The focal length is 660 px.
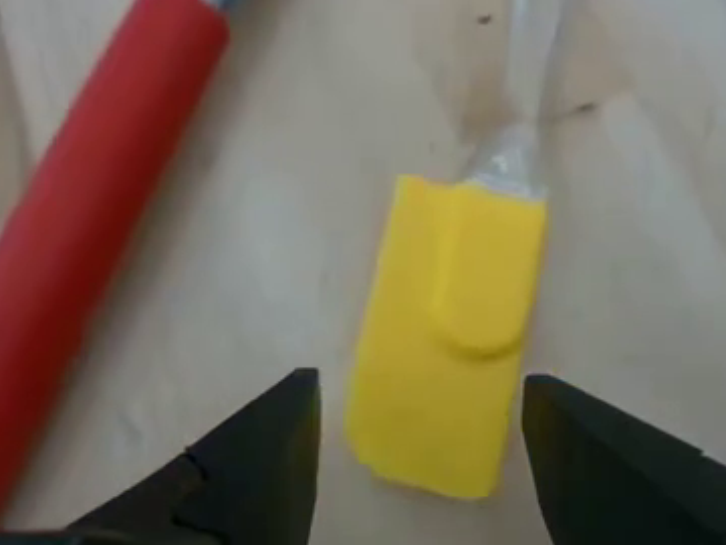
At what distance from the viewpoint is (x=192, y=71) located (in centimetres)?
13.4

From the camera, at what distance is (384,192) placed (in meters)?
0.142

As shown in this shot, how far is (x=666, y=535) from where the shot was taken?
0.065 meters

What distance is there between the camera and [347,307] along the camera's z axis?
0.134 meters

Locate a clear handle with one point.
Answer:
(537,37)

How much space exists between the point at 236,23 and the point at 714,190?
0.116m

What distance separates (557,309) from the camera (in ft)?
0.446

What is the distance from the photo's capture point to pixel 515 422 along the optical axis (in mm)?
128

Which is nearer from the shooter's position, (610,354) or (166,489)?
(166,489)

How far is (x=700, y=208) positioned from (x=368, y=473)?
3.67 inches

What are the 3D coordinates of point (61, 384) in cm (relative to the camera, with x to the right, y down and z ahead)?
(-5.9, 2.2, 12.6)

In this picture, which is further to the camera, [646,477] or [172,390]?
[172,390]

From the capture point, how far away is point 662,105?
0.501 ft

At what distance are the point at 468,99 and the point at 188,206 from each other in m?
0.068

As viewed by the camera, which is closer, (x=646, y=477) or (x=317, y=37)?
(x=646, y=477)

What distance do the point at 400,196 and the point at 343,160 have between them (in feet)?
0.055

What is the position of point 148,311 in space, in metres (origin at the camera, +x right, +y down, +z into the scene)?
(-0.043, 0.008, 0.132)

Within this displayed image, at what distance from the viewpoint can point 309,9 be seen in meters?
0.157
